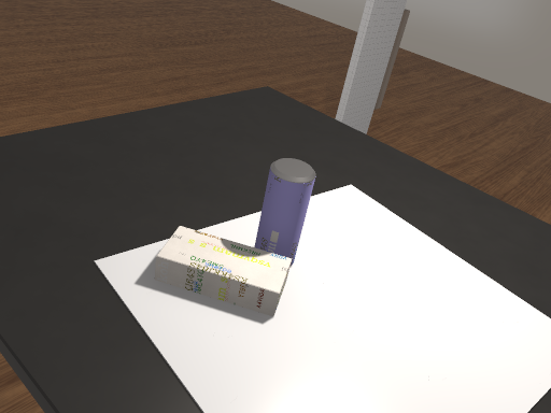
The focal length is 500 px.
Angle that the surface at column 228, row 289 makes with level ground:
90°
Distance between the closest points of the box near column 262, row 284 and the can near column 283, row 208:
0.9 centimetres
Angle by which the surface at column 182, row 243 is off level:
0°
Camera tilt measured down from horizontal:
32°
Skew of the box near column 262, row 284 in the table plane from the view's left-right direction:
14°
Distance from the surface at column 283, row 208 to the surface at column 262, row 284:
9.0 centimetres
